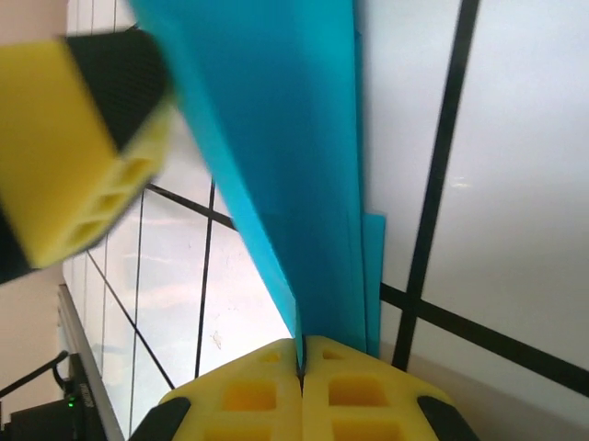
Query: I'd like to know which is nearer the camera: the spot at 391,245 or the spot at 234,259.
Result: the spot at 391,245
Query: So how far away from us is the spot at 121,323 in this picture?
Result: around 0.281 metres
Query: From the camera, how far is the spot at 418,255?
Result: around 0.077 metres
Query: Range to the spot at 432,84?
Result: around 0.074 metres
